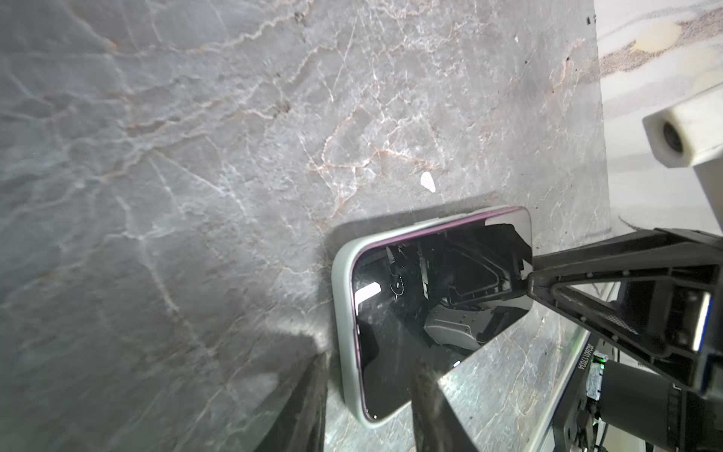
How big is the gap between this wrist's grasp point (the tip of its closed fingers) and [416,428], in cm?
3.5

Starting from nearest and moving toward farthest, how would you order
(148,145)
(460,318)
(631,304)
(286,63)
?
(148,145), (286,63), (460,318), (631,304)

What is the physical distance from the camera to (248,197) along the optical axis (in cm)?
8.6

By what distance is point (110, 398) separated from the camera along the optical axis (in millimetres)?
66

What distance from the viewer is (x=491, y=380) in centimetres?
18.1

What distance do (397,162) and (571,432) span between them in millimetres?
304

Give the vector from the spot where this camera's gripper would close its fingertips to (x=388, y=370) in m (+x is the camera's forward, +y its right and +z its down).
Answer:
(0.010, 0.008, 0.006)

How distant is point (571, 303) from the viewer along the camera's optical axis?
0.519 ft

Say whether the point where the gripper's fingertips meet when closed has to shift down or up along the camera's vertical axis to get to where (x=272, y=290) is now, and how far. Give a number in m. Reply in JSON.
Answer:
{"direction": "up", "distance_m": 0.028}

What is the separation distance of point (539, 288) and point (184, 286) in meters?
0.190

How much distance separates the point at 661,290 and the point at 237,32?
8.79 inches

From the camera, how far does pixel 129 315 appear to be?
2.68 inches

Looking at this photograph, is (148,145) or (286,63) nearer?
(148,145)

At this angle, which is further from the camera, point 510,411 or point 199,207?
point 510,411

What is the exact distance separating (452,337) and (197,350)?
0.357ft

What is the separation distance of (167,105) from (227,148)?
0.018 m

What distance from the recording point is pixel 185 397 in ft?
0.246

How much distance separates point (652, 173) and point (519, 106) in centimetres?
41.3

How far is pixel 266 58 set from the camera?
9.0 cm

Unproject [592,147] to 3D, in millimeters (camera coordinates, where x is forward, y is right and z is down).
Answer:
(344, 303, -97)

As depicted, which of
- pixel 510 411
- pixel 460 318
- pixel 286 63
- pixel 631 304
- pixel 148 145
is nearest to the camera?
pixel 148 145

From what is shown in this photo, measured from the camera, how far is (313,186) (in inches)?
3.94

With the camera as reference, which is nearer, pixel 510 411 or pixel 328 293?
pixel 328 293

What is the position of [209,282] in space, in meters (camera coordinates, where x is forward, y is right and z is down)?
(0.079, -0.050, 0.017)

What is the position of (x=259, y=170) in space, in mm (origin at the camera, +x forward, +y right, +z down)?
(88, -39, -17)

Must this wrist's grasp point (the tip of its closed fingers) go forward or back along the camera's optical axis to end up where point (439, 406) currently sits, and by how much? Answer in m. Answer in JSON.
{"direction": "back", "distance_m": 0.028}

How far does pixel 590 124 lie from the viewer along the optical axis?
1.111 feet
